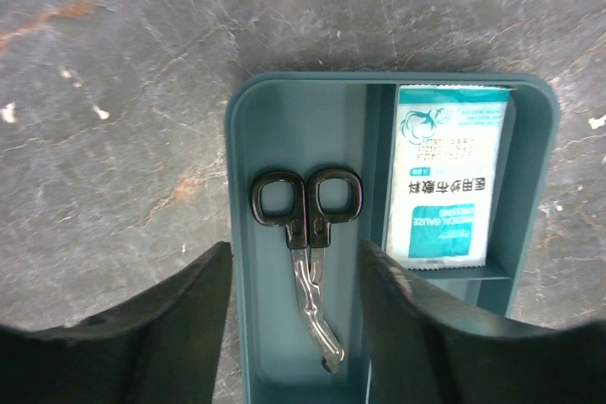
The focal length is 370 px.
left or right the packet seen at (x=449, y=115) - Right.
the shallow teal tray seen at (x=309, y=119) distance (gripper tips) - 8 cm.
end effector to the packet seen at (x=449, y=115) axial - 7 cm.
